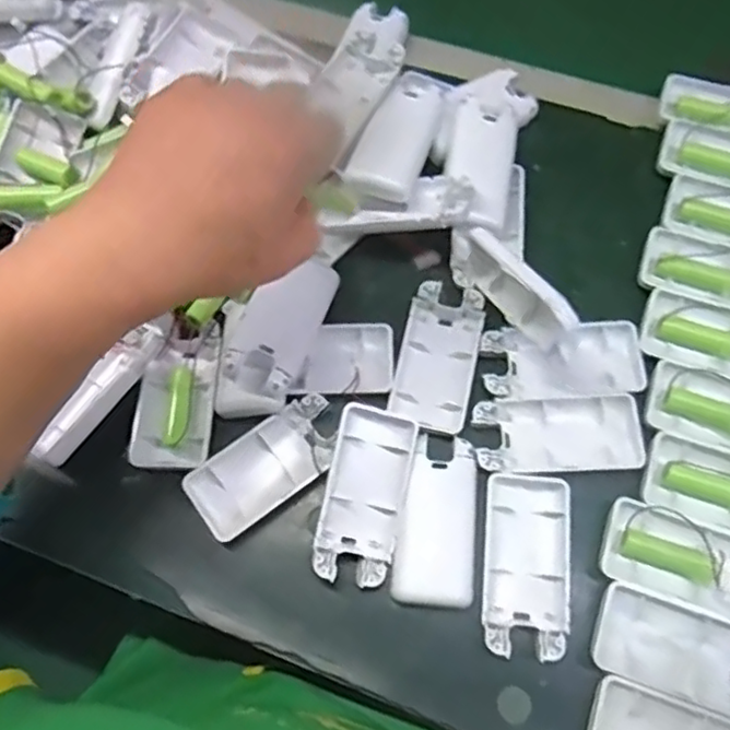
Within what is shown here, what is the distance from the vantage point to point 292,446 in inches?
15.88

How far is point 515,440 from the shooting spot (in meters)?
0.41

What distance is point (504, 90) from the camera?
47.5 centimetres

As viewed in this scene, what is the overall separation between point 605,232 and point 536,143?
8.6 centimetres

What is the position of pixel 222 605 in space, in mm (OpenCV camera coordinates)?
(-80, 136, 385)

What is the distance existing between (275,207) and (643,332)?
0.841ft

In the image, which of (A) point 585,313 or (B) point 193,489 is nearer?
(B) point 193,489

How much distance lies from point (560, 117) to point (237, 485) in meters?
0.34

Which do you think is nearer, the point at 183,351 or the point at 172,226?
the point at 172,226

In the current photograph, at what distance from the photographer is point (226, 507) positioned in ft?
1.29

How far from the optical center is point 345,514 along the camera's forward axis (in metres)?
0.39

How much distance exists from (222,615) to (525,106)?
38.7cm

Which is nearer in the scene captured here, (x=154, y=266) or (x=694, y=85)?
(x=154, y=266)

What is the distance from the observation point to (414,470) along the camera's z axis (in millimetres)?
390

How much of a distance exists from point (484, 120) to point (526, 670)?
0.33 meters

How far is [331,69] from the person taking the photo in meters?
0.45

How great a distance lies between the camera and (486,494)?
1.271 ft

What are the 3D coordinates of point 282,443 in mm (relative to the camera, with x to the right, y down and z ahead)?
(-49, 46, 403)

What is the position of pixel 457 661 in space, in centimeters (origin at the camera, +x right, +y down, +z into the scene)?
(4.9, 15.8, 36.4)

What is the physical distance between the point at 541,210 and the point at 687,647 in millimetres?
282

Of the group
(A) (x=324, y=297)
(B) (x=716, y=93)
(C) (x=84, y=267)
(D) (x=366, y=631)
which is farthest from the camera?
(B) (x=716, y=93)

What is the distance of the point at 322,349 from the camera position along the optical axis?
1.397 ft

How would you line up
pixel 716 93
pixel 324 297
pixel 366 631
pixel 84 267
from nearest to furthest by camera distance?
pixel 84 267 → pixel 366 631 → pixel 324 297 → pixel 716 93
